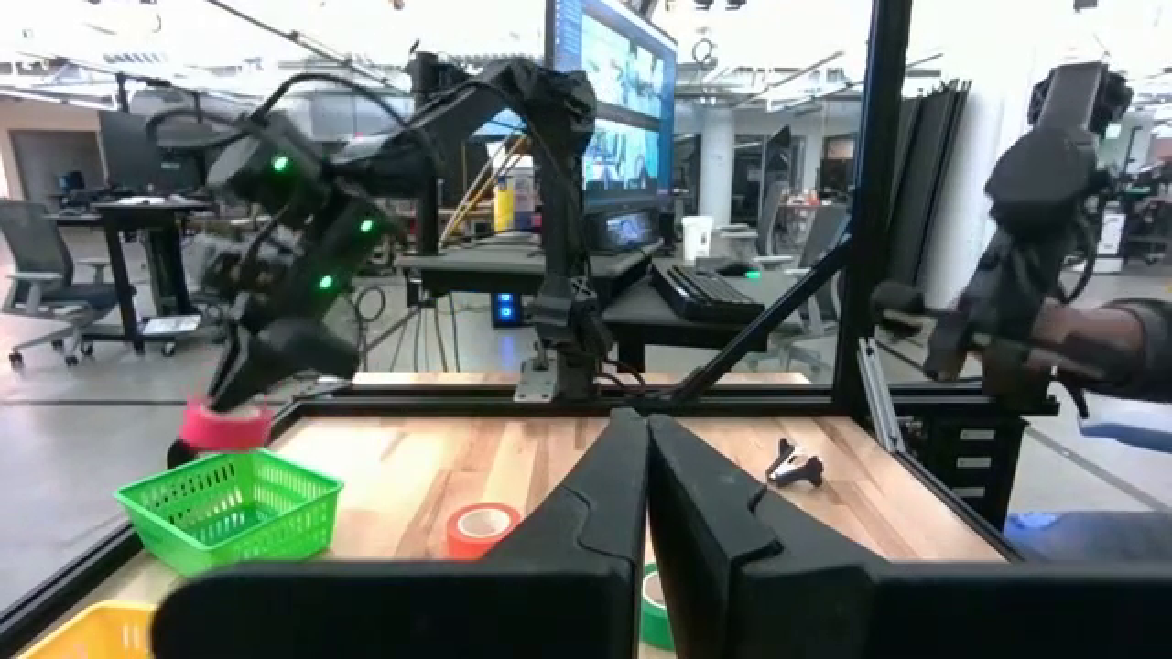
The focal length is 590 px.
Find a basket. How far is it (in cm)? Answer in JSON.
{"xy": [242, 506], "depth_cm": 52.6}
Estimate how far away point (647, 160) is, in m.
1.211
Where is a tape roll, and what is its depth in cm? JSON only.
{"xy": [482, 522], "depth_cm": 53.0}
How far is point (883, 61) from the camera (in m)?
0.640
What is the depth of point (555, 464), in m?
0.635
